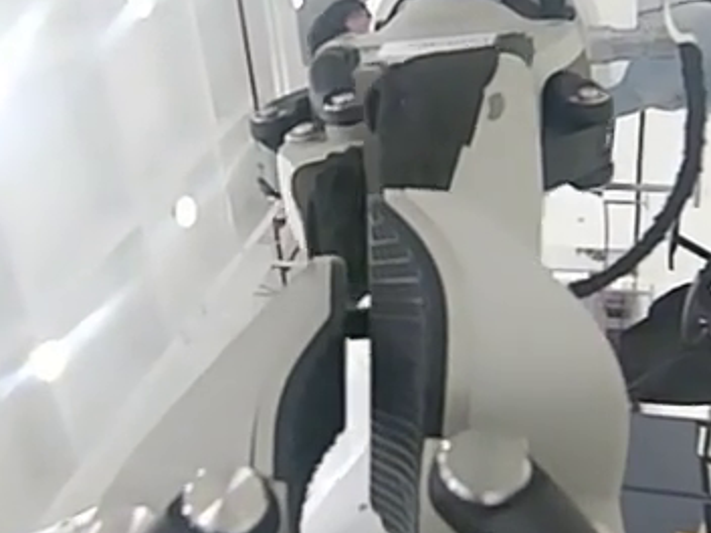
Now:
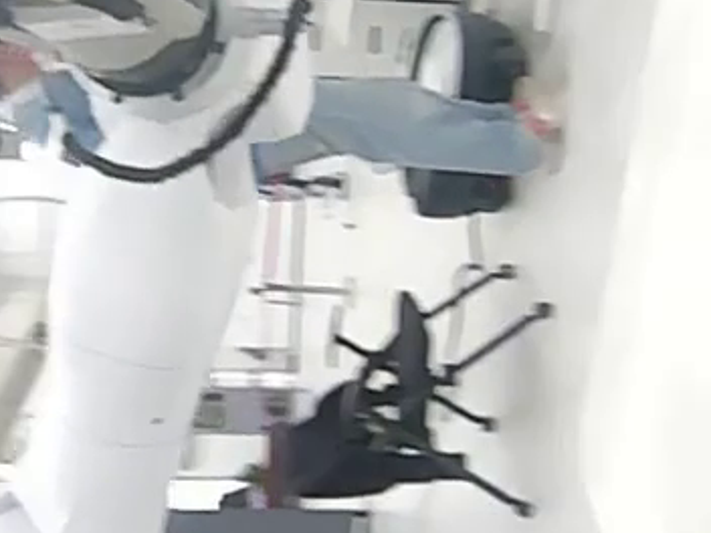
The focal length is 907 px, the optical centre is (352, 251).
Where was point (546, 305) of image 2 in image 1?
out of view
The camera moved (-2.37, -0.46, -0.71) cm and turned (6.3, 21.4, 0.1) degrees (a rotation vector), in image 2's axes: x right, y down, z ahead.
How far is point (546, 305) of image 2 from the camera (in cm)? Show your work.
Same point in image 1: out of view, so can't triangulate
Depth ≈ 265.1 cm
